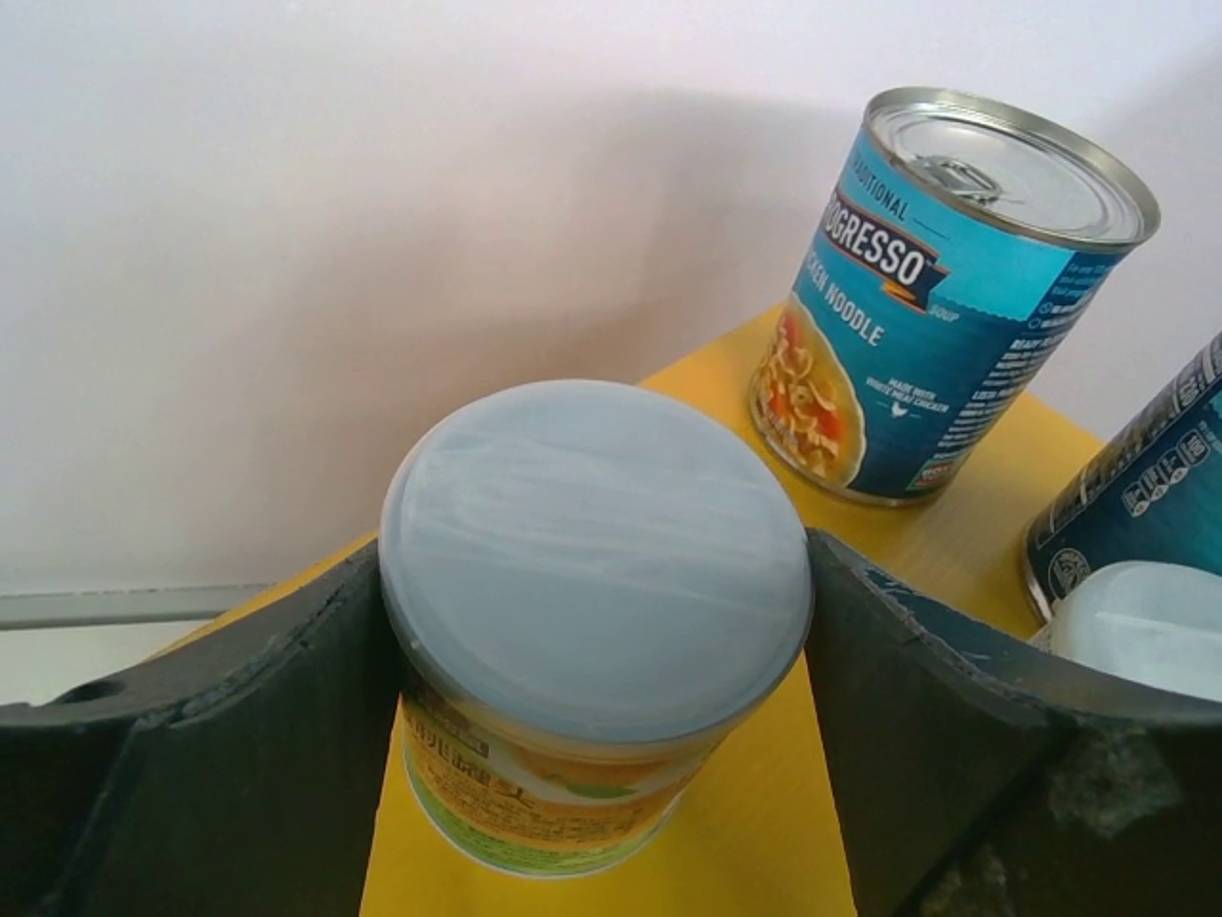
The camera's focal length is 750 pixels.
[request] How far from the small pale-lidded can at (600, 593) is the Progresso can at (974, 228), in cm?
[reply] 14.0
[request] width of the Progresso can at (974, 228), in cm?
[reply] 7.7
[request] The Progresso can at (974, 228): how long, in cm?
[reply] 13.3
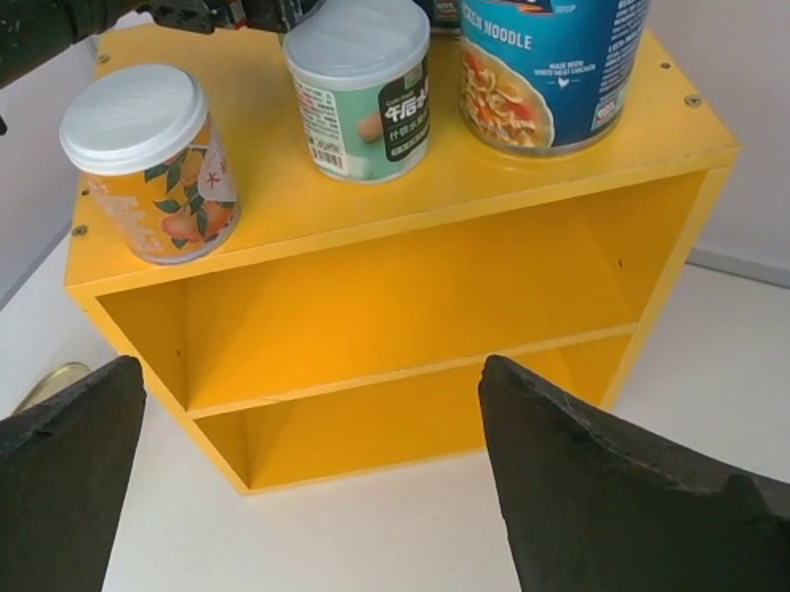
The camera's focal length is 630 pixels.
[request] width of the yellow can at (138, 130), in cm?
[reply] 6.1
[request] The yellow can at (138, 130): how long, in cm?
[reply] 9.4
